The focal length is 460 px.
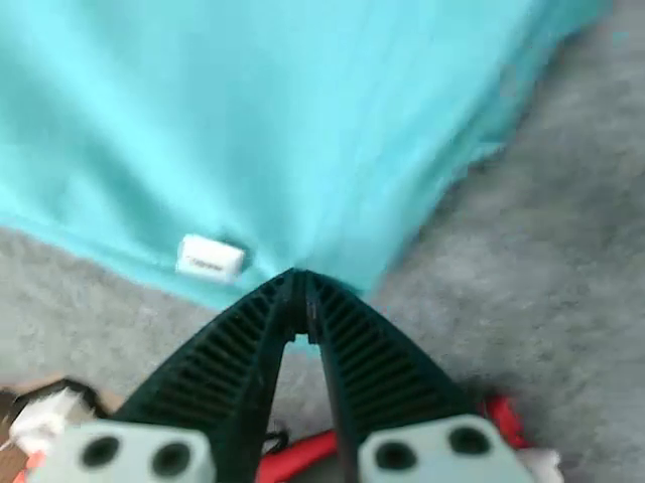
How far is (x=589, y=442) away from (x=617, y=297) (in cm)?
8.4

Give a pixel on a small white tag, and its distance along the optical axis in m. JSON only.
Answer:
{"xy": [209, 257], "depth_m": 0.162}

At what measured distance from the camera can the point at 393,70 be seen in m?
0.11

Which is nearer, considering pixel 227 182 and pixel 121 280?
pixel 227 182

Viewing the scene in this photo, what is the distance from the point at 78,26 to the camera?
122 mm

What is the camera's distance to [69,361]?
0.777 ft

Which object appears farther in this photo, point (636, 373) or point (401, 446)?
point (636, 373)

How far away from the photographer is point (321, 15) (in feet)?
0.35

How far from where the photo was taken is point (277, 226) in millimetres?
148

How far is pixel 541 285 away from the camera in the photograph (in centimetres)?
13.9

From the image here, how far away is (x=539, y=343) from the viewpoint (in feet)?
0.51

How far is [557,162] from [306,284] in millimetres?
72

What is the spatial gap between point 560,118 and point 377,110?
0.04 metres

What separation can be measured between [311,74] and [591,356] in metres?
0.13

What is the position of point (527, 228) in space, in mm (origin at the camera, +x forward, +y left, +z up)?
(128, -59, 2)

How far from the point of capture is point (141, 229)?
16.2cm

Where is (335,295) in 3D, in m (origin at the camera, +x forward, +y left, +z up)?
(0.120, -0.005, -0.016)
